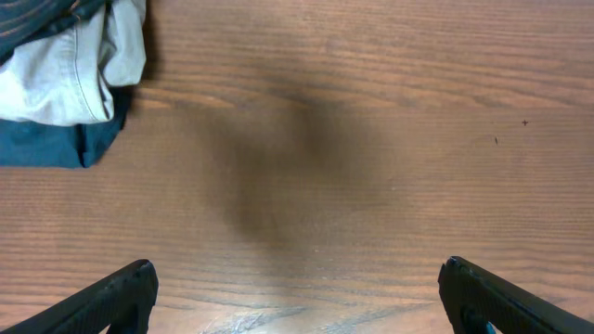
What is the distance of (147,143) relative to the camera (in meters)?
0.278

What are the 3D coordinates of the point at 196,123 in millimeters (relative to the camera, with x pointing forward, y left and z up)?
(285, 98, 41)

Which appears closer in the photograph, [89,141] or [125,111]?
[89,141]

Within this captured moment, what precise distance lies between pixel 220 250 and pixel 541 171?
1.004 feet

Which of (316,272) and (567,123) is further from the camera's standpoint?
(567,123)

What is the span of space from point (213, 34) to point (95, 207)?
201 mm

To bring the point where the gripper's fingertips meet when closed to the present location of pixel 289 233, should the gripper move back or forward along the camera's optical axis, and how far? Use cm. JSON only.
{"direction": "forward", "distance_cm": 16.5}

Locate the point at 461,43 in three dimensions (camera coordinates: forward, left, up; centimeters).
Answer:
(32.0, -17.4, 13.3)

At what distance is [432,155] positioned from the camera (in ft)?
0.933

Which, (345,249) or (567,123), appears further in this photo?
(567,123)

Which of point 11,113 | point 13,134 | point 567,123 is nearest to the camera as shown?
point 11,113

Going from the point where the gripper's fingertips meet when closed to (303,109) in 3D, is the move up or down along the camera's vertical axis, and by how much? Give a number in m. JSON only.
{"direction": "up", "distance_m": 0.091}

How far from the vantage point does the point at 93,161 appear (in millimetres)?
263

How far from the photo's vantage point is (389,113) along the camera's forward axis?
0.967 ft

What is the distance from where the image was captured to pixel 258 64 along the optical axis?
0.999 feet

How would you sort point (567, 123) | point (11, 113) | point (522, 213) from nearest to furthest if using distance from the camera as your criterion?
point (11, 113)
point (522, 213)
point (567, 123)

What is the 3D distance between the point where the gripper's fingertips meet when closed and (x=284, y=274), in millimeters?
166

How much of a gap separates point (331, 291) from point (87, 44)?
28.0 cm

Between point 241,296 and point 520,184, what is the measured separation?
10.68 inches

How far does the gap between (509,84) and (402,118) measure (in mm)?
123

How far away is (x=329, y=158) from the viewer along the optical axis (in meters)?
0.280

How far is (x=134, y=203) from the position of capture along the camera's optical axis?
26.3 centimetres

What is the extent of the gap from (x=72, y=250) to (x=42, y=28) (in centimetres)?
17.6

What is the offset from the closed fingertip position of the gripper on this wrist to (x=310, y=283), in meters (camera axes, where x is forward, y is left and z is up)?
(0.155, -0.010, -0.063)

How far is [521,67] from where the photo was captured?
12.39 inches

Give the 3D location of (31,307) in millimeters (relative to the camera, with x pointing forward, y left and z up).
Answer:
(238, 214, -111)

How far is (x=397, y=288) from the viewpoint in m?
0.251
